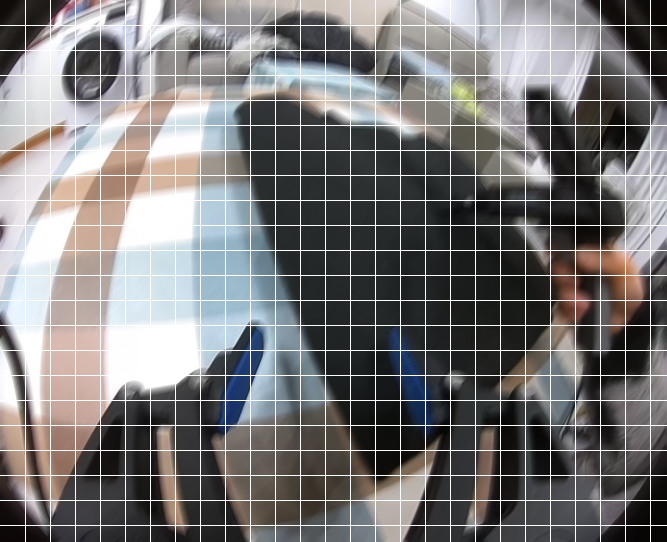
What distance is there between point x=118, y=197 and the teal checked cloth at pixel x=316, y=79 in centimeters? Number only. 117.6
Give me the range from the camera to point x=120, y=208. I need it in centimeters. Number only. 18.3
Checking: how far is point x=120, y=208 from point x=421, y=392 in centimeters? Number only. 27.1
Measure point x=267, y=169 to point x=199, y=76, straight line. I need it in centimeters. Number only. 160.3
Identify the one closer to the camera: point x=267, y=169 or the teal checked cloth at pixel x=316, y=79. point x=267, y=169
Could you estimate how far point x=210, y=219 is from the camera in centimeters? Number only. 20.3
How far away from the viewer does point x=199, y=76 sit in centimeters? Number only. 114.2
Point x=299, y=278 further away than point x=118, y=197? no
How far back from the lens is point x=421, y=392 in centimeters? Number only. 6.9
